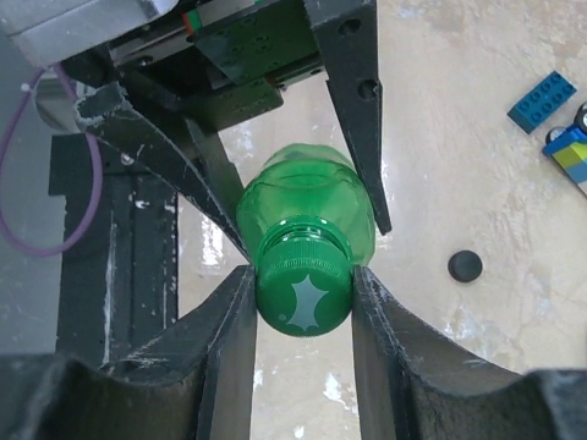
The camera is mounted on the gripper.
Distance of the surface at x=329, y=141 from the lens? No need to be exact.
Looks like 0.49 metres.

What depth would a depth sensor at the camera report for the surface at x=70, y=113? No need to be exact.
0.51 metres, roughly.

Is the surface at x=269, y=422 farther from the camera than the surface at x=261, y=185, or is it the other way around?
The surface at x=261, y=185.

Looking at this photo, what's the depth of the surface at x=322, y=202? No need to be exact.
0.18 metres, roughly.

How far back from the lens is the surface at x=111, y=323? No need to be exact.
0.45 metres.

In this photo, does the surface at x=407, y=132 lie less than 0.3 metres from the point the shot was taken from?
No.

